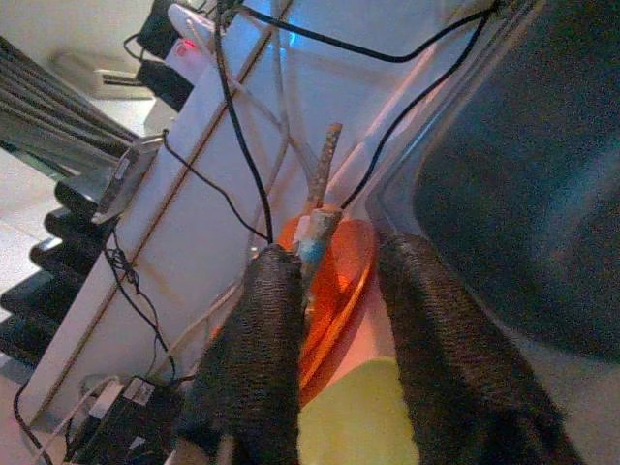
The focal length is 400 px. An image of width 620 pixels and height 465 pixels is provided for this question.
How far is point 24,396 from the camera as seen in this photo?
634mm

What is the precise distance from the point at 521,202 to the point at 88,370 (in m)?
0.670

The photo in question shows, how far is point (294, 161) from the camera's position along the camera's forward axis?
0.483m

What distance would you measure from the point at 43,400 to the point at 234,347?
766 millimetres

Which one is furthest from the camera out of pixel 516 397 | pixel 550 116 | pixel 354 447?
pixel 550 116

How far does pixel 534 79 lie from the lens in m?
0.368

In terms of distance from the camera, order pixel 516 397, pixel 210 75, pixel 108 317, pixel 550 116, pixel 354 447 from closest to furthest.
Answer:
pixel 516 397 → pixel 354 447 → pixel 550 116 → pixel 210 75 → pixel 108 317

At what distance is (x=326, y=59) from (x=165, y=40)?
0.214 m

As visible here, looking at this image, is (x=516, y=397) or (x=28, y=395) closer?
(x=516, y=397)

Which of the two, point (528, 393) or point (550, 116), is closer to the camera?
point (528, 393)

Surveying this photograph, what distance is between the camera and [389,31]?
43.4cm

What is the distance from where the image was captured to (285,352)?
66 mm

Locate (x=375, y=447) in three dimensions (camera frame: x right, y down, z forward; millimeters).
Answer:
(27, 97, 175)

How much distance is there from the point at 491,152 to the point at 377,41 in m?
0.180

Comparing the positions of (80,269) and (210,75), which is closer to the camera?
(210,75)

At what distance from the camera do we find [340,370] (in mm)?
264

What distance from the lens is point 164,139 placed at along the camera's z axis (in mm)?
471

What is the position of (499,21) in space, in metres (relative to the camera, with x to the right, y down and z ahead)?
(0.190, -0.216, 0.397)

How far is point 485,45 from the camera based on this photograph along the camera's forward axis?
394 millimetres

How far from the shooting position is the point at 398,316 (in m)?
0.083

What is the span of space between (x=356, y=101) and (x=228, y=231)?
23.0cm

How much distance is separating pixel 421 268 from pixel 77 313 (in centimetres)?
62.6

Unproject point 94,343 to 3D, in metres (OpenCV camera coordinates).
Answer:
(-0.343, 0.174, 0.603)
